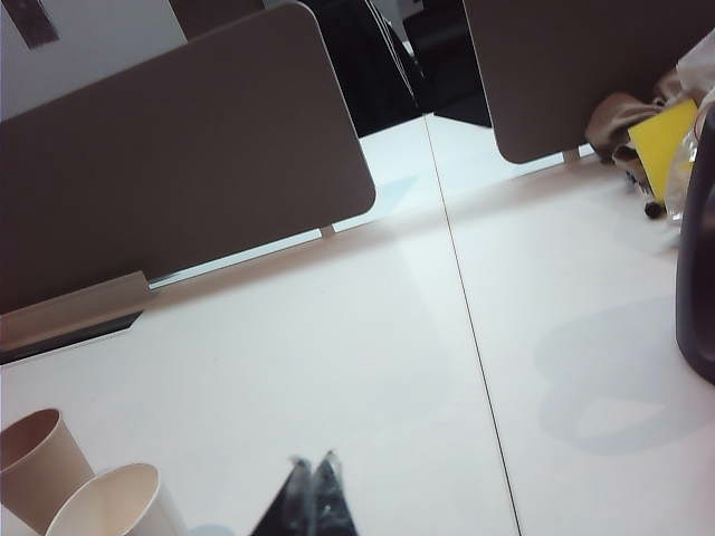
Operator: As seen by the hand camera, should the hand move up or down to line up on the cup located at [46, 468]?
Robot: Down.
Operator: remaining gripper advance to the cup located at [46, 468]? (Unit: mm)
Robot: About 184 mm.
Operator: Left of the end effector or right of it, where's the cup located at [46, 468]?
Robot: Left.
